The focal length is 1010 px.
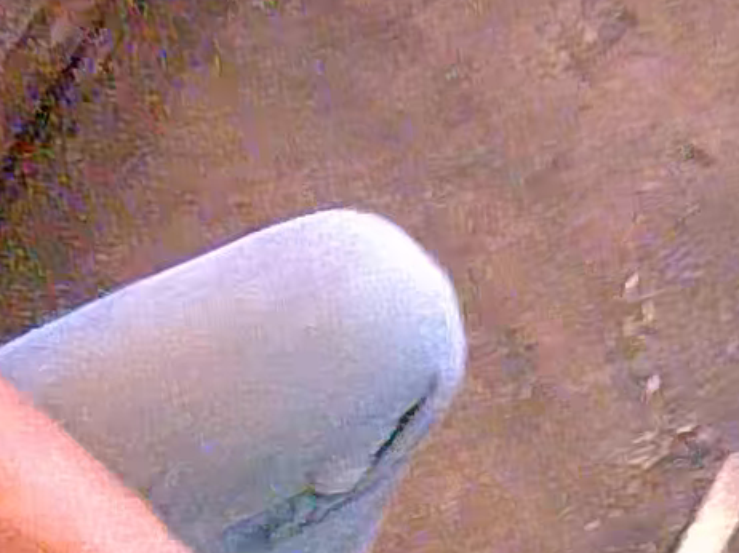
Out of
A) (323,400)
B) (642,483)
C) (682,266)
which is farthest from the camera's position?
(682,266)

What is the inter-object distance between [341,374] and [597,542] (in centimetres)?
39.4

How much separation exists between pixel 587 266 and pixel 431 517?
0.261 m

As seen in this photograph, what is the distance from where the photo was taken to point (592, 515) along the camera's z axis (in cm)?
77.0

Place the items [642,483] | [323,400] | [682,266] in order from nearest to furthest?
1. [323,400]
2. [642,483]
3. [682,266]

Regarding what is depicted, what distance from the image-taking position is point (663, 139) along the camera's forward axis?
0.924 meters

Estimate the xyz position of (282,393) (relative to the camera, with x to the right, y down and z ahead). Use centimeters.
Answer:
(-3.9, 5.3, 45.7)

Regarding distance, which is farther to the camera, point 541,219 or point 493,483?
point 541,219

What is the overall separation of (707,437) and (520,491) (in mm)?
159

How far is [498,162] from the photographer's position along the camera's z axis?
92.4 centimetres

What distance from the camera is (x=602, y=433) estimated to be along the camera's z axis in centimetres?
79.9

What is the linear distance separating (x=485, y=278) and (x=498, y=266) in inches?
0.71

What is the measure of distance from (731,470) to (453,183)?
13.58 inches

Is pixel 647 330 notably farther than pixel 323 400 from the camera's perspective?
Yes

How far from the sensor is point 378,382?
0.449 meters

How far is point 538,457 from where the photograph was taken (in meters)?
0.789

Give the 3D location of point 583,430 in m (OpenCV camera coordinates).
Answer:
(0.171, 0.124, 0.800)

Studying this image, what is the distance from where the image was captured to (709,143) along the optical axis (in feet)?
3.014

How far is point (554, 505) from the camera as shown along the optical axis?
30.48 inches

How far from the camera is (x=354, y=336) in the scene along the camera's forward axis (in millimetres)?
454

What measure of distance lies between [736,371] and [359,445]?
48.5 cm

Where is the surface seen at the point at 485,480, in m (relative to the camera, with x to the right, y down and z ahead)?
(0.091, 0.160, 0.782)

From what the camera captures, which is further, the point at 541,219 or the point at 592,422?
the point at 541,219
